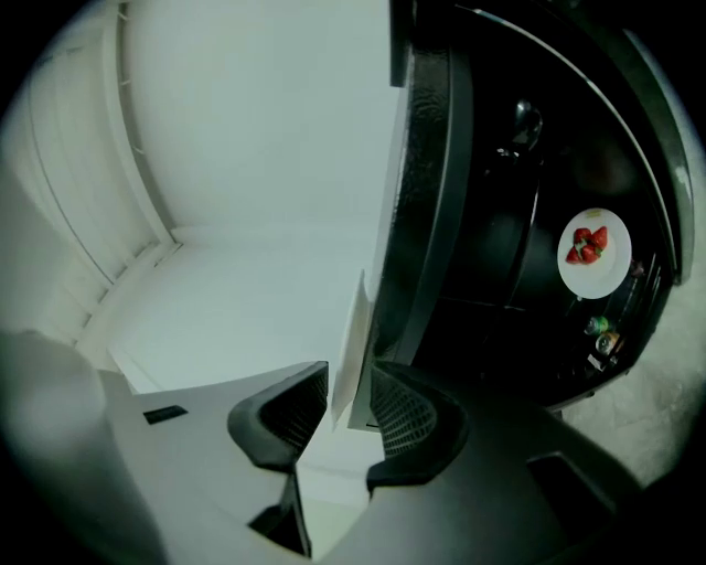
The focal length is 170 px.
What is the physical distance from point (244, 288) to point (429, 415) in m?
0.944

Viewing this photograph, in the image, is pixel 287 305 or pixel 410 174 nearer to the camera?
pixel 410 174

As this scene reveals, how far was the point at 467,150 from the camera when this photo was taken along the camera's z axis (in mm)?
69

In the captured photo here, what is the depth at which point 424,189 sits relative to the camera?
83 mm

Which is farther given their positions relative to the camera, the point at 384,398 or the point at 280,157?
the point at 280,157

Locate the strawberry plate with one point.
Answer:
(596, 254)

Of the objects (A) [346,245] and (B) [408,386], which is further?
(A) [346,245]

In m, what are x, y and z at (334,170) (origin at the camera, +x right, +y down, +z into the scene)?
(-0.072, -0.472, 0.642)

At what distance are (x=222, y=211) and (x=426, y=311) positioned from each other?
4.083 ft

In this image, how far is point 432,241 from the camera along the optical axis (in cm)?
9.2

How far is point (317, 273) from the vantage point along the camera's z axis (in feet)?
2.816

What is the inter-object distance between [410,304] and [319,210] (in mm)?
800

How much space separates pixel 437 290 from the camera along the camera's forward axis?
0.102 m

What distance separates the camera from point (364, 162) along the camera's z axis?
601 mm

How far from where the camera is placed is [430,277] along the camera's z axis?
95mm

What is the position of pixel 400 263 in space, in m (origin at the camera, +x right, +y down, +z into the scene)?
(0.030, -0.010, 0.100)

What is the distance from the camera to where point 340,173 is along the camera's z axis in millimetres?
648

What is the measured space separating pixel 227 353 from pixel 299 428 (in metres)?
0.729
